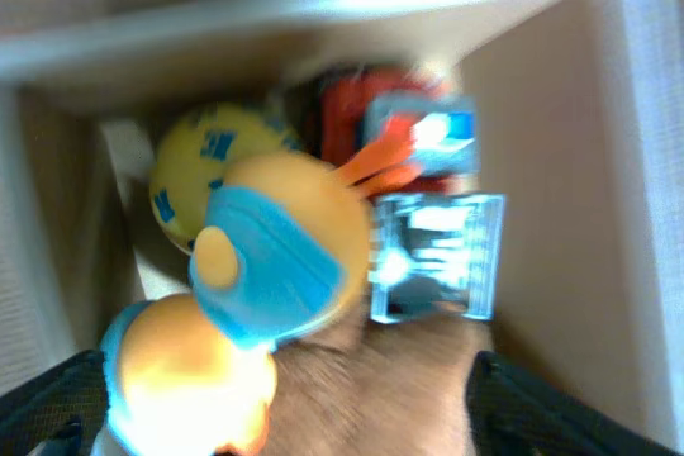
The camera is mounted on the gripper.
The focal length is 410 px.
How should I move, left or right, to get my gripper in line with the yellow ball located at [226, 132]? Left, judging by the image.
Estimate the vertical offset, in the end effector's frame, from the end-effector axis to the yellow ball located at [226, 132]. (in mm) Shift 39 millimetres up.
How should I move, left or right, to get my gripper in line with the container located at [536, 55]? Right, judging by the image.
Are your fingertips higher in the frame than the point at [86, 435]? Yes.
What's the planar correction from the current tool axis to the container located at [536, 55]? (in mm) Move the gripper 97 millimetres right and 63 millimetres up.
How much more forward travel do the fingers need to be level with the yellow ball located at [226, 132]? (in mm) Roughly 74 millimetres.
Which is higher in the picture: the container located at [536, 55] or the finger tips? In the picture, the container located at [536, 55] appears higher than the finger tips.
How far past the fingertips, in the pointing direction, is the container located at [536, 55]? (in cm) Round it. Estimated 10 centimetres.
